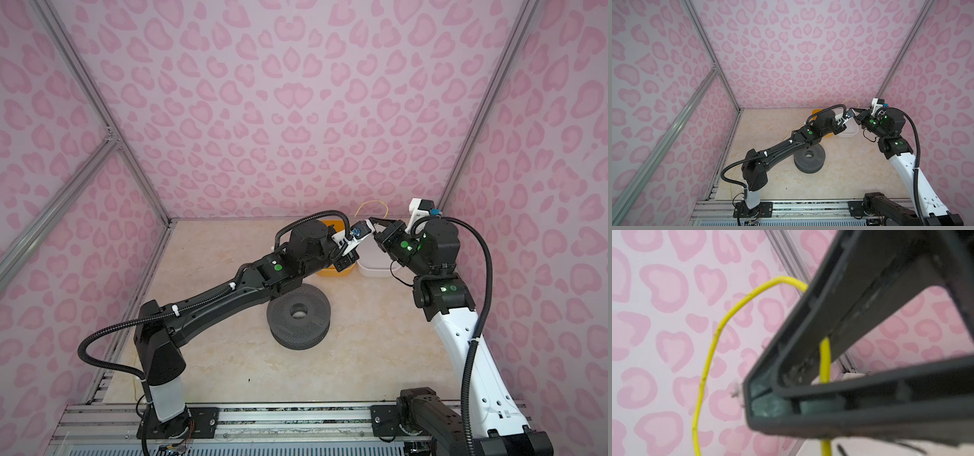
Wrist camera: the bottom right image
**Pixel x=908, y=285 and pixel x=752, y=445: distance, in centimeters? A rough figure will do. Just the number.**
56

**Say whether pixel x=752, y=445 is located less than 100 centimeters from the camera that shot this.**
Yep.

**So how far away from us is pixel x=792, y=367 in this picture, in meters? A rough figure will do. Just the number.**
0.07

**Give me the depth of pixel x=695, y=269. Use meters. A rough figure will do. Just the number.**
0.52

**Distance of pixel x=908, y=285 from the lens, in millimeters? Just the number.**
76

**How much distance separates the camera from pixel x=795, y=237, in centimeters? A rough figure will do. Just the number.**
62

